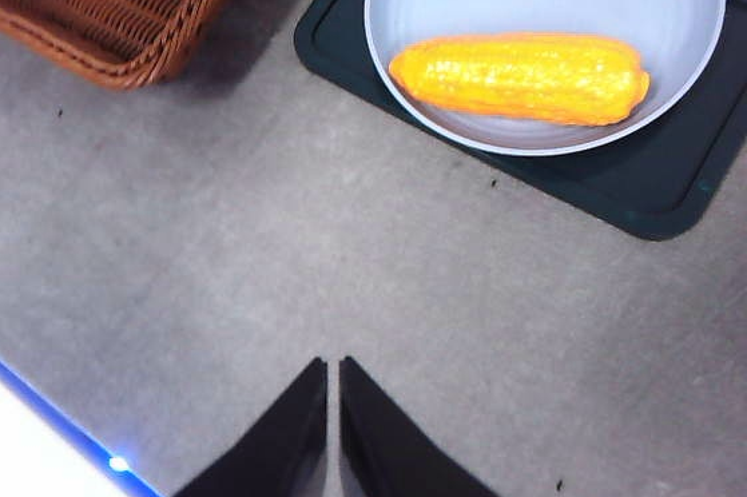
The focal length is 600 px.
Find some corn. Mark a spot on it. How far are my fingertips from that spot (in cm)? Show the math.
Where the fingertips would meet: pixel (334, 375), depth ~ 12.3 cm
Corn: pixel (573, 79), depth ~ 31.3 cm
Forward = object depth - fingertip depth = 31.3 - 12.3 = 19.0 cm
Right of the fingertips ~ 12.5 cm
Down from the fingertips ~ -10.8 cm
Distance = sqrt(forward**2 + right**2 + down**2) = sqrt(19.0**2 + 12.5**2 + (-10.8)**2) = 25.2 cm
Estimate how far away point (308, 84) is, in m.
0.397
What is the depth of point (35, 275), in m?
0.397
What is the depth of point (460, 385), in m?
0.327
